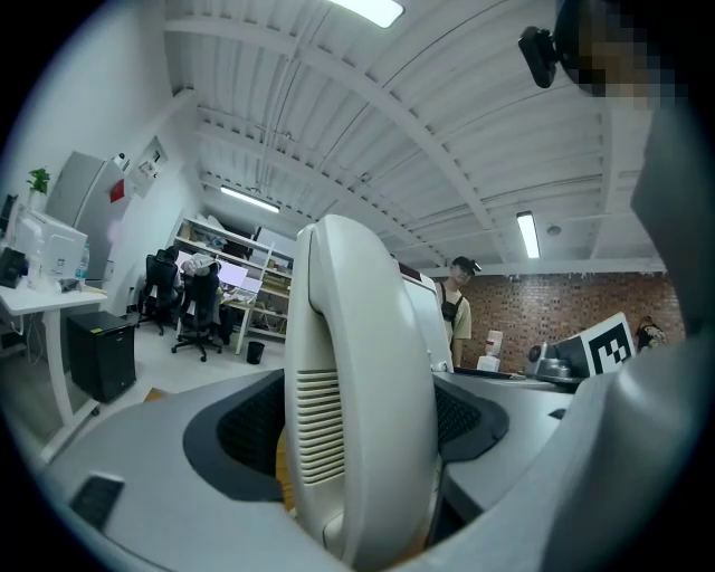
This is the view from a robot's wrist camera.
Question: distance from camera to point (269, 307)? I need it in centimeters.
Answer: approximately 330.1cm

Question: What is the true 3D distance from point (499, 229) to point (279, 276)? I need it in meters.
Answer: approximately 3.961m

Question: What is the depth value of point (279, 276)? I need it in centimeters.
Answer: approximately 326.8cm

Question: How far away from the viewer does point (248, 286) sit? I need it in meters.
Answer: approximately 2.517m

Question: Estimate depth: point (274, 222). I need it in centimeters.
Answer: approximately 358.6cm

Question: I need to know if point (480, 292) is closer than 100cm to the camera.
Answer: no

